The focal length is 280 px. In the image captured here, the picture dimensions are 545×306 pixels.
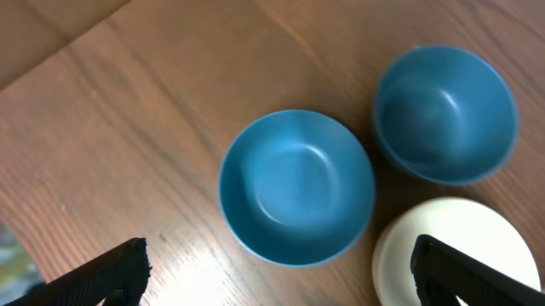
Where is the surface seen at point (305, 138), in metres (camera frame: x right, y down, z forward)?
(0.040, -0.020, 0.362)

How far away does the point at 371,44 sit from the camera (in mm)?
402

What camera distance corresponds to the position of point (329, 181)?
36.0cm

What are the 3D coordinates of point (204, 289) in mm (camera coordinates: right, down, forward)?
(-85, 166, 335)

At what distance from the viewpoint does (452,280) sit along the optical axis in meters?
0.08

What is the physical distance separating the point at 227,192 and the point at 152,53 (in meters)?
0.24

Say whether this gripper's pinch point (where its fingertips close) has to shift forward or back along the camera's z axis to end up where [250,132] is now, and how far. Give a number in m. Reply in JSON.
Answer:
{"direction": "forward", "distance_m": 0.230}

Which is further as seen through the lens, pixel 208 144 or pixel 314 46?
pixel 314 46

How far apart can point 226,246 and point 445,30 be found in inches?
17.44

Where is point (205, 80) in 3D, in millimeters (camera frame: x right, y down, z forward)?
(-95, -102, 385)

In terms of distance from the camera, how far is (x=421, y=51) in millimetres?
339

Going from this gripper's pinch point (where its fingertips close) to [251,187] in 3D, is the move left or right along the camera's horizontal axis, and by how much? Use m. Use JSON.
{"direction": "left", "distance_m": 0.028}

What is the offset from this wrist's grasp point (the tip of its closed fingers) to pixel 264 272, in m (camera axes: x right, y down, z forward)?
(-0.011, 0.113, 0.245)

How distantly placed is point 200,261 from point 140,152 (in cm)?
16.2

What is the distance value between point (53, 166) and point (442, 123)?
52.7 cm

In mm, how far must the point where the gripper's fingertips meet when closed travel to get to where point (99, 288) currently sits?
51

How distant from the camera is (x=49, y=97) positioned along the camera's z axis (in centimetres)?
37.5

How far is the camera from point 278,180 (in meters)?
0.36

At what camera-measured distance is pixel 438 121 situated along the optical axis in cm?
38.2

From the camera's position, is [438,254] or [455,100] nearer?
[438,254]

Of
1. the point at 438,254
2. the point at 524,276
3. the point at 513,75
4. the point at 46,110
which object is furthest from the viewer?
the point at 513,75

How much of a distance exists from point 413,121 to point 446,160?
0.07 m

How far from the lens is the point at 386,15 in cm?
41.2

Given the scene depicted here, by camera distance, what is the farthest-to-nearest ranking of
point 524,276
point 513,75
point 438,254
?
point 513,75, point 524,276, point 438,254

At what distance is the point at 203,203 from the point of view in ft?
1.16

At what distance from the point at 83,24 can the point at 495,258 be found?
2.051 feet

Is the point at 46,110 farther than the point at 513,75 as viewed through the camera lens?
No
